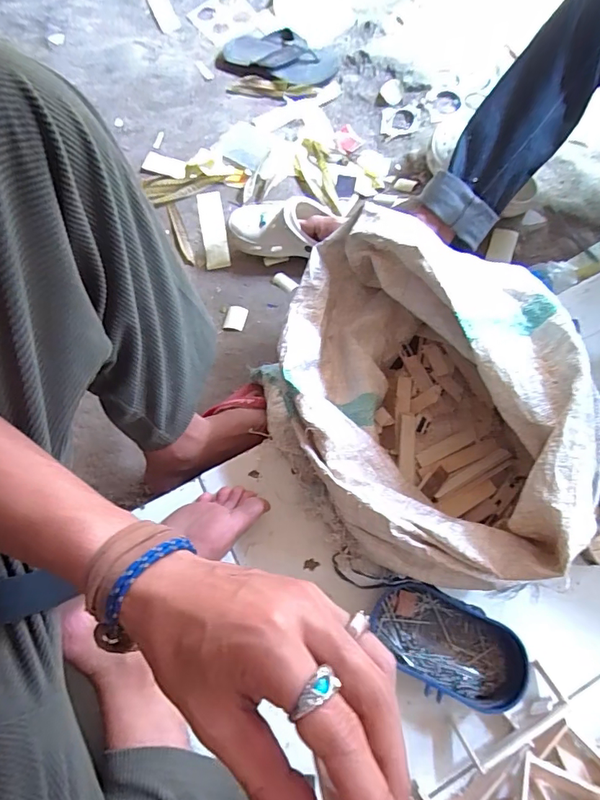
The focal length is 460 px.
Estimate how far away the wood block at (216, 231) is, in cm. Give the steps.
Endpoints: (208, 192), (218, 269)
Real size ≈ 15.0 cm
Size in the image = √((218 − 208)² + (269 − 192)²) = 78 px
Depth = focal length × real size / size in the image = 460 × 15.0 / 78 = 88.5 cm
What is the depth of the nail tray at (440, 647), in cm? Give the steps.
Endpoints: (374, 604), (526, 692)
Real size ≈ 18.4 cm
Size in the image = √((526 − 374)² + (692 − 604)²) = 176 px
Depth = focal length × real size / size in the image = 460 × 18.4 / 176 = 48.1 cm
